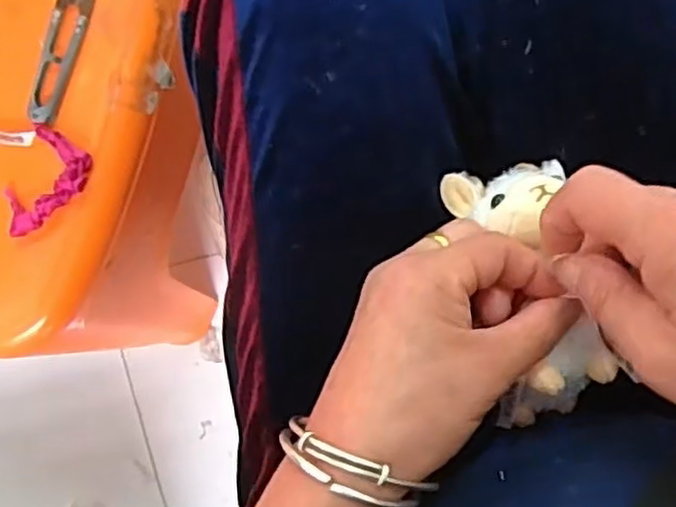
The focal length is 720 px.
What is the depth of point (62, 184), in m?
0.44
